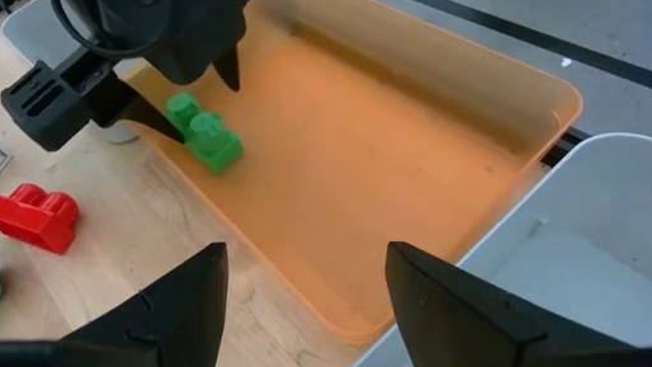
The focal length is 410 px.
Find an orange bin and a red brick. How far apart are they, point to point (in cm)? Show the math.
Orange bin: at (392, 123), depth ≈ 30.6 cm
Red brick: at (31, 215), depth ≈ 29.1 cm
Offset across the image ≈ 27.2 cm
Depth offset = 30.6 - 29.1 = 1.5 cm
Total distance = √(offset across the image² + depth offset²) = √(27.2² + 1.5²) = 27.2 cm
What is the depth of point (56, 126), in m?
0.213
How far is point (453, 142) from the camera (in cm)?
28.7
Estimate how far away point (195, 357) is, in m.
0.075
